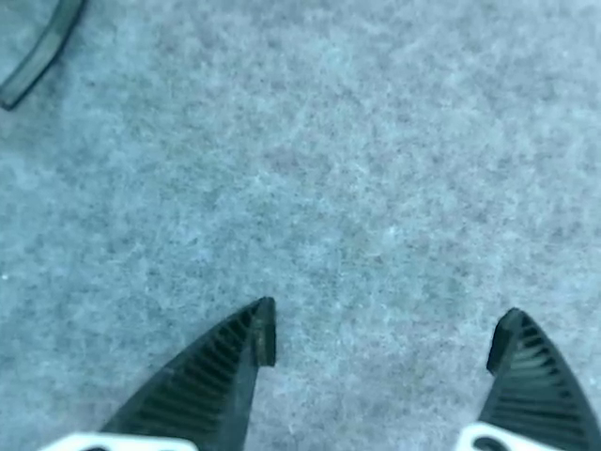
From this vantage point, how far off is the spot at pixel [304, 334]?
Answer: ~12.1 centimetres
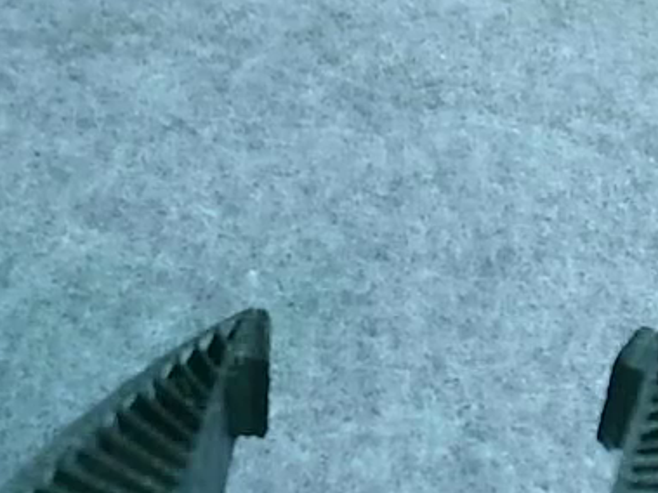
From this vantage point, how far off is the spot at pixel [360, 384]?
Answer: ~16.5 centimetres
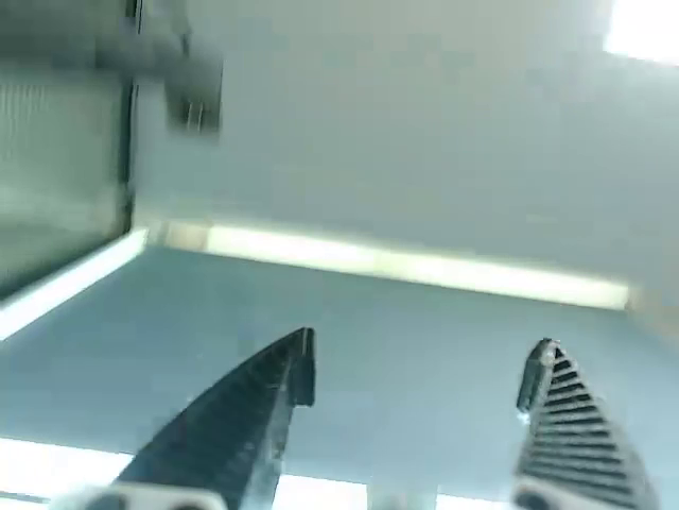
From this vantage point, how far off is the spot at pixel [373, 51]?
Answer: ~103.7 centimetres
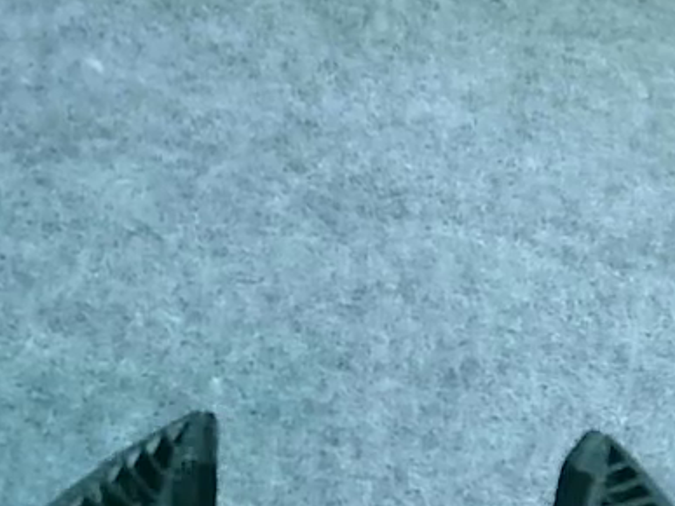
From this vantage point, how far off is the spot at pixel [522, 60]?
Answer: ~23.1 centimetres
